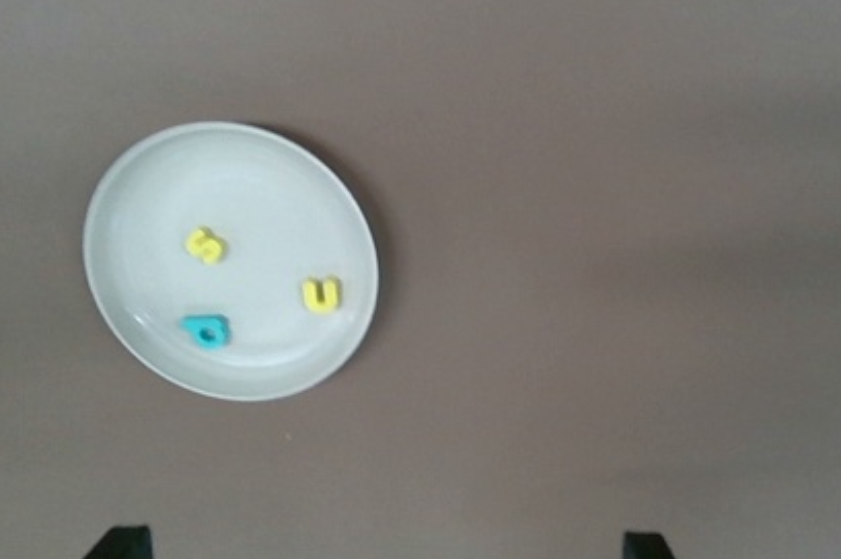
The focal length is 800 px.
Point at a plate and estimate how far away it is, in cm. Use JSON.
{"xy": [192, 185], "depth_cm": 53.4}
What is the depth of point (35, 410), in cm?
60.8
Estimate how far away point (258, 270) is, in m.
0.554
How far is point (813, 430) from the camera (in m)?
0.582
